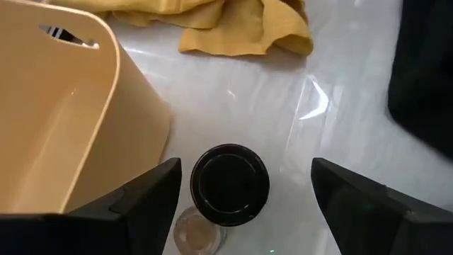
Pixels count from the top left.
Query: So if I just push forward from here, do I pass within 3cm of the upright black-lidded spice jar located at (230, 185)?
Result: Yes.
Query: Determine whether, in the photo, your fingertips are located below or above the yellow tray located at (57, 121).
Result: Below.
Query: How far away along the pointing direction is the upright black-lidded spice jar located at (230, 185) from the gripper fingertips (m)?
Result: Approximately 0.010m.
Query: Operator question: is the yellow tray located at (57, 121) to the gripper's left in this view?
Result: Yes.
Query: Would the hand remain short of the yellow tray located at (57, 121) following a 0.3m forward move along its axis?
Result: No.
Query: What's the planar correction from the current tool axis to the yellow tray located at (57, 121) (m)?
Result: Left: 0.216m, then down: 0.029m.
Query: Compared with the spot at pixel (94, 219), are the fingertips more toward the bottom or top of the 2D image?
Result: Top.
